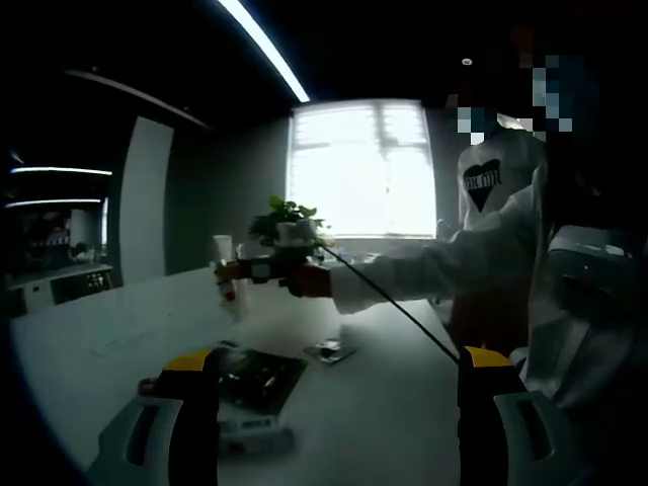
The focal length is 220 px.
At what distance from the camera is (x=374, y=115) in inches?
91.81

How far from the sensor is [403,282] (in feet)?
1.084

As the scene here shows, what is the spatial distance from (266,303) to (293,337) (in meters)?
0.225

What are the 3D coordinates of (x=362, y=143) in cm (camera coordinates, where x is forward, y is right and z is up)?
(239.5, 36.9, 138.8)

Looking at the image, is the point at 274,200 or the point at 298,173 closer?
the point at 274,200

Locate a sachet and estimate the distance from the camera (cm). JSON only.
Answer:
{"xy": [332, 351], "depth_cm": 31.6}

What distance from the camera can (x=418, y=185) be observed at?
2.311 m

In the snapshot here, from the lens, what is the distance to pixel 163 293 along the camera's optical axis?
57.7cm

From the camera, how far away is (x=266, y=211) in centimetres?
253.2

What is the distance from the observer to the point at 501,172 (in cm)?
43.5

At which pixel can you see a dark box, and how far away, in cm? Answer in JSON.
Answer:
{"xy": [258, 380], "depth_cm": 23.0}

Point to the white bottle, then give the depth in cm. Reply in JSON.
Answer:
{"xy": [229, 289], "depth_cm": 35.7}

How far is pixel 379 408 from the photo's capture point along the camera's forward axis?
18.6cm

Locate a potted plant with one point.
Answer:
(289, 218)

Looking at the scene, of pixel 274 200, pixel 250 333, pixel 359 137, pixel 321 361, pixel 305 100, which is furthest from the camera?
pixel 359 137

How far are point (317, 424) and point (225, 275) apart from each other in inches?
11.20

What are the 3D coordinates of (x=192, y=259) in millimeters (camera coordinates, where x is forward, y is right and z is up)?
(2781, -2139, -66)

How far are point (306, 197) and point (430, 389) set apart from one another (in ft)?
8.446

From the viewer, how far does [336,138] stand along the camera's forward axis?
8.043 feet

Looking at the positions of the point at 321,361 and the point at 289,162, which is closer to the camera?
the point at 321,361

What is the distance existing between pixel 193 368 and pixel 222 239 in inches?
15.84
